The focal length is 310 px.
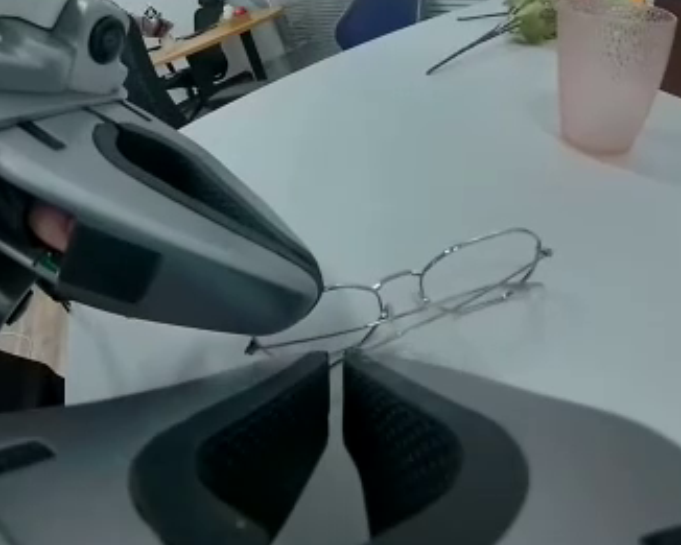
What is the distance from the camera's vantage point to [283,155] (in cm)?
27.8

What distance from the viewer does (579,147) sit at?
0.19m

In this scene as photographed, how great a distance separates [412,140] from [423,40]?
312 millimetres

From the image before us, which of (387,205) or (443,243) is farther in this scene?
(387,205)

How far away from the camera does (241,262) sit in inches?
3.26

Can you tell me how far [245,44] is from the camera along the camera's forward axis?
5.111 ft

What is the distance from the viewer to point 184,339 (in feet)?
0.59

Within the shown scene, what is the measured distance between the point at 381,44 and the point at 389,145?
0.33 m

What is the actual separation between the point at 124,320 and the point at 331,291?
0.15 m

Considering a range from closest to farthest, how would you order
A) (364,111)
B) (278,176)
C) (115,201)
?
(115,201) < (278,176) < (364,111)

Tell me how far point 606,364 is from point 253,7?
278.9 cm

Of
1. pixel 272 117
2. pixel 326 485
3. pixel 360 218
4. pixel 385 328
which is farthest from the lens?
pixel 272 117

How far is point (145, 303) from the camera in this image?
7.7 centimetres

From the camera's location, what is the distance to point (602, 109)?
15.0 centimetres

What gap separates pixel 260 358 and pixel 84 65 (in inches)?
5.88

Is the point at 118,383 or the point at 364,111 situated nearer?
the point at 118,383

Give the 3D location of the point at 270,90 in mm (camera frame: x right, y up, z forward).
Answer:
(-104, 262, 405)

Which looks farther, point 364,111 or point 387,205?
point 364,111

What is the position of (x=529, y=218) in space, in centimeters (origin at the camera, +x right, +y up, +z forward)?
(11.1, 2.8, 16.8)

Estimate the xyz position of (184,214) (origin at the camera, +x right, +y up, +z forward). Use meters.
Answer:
(-0.042, 0.014, 0.079)

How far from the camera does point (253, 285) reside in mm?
87

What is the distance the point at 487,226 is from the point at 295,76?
1.324 feet

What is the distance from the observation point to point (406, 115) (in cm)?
27.0
